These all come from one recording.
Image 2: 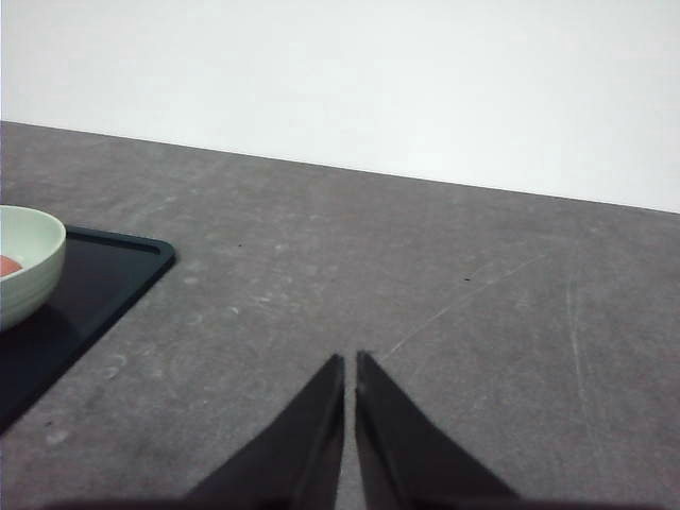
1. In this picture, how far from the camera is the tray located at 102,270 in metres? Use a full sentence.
The camera is separated from the tray located at 102,270 by 0.406 m.
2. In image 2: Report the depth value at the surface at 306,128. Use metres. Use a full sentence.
The z-distance from the camera to the surface at 306,128 is 0.708 m.
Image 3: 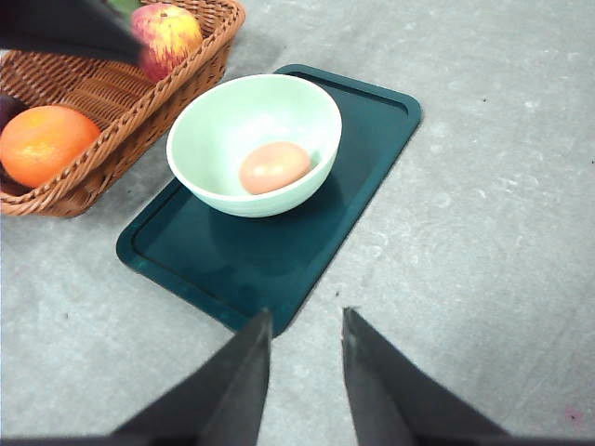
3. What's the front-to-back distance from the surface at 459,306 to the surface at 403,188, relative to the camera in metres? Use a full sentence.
The extra depth of the surface at 403,188 over the surface at 459,306 is 0.061 m.
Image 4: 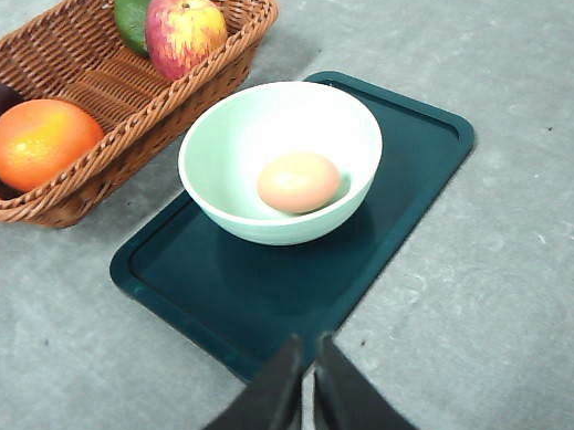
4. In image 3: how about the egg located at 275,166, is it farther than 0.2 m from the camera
Yes
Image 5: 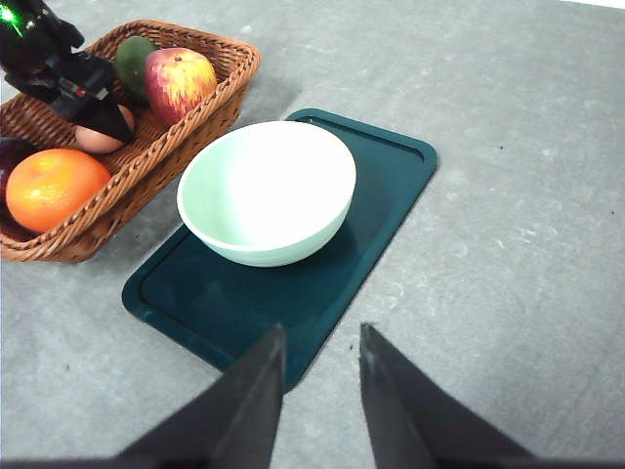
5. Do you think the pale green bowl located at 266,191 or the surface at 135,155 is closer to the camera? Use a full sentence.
From the camera's viewpoint, the closer of the pale green bowl located at 266,191 and the surface at 135,155 is the pale green bowl located at 266,191.
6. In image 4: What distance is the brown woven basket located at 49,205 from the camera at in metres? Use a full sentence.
In camera coordinates, the brown woven basket located at 49,205 has a depth of 0.332 m.
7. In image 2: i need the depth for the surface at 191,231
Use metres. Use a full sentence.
The z-distance from the camera to the surface at 191,231 is 0.497 m.
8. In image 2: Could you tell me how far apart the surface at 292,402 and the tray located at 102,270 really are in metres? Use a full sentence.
The surface at 292,402 and the tray located at 102,270 sit about 0.366 m from each other.
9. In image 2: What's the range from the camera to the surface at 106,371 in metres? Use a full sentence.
In camera coordinates, the surface at 106,371 has a depth of 0.310 m.
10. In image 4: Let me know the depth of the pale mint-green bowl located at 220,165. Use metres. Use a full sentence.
The pale mint-green bowl located at 220,165 is at a depth of 0.360 m.
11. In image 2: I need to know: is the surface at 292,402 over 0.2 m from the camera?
No
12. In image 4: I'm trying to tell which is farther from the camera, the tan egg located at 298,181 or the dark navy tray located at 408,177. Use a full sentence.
Given the tan egg located at 298,181 and the dark navy tray located at 408,177, the farther one from the lens is the dark navy tray.
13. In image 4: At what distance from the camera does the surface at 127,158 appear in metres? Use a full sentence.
The distance between the lens and the surface at 127,158 is 0.393 m.
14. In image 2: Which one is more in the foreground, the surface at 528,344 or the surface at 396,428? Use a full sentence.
Of the surface at 528,344 and the surface at 396,428, the shallower in depth is the surface at 396,428.
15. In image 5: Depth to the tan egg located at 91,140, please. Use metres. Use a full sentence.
In camera coordinates, the tan egg located at 91,140 has a depth of 0.419 m.
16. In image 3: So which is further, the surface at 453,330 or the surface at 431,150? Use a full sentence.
Measured from the camera, the farther of the surface at 453,330 and the surface at 431,150 is the surface at 431,150.
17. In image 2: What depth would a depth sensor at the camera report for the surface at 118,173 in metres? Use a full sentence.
The surface at 118,173 lies at roughly 0.616 m from the camera.
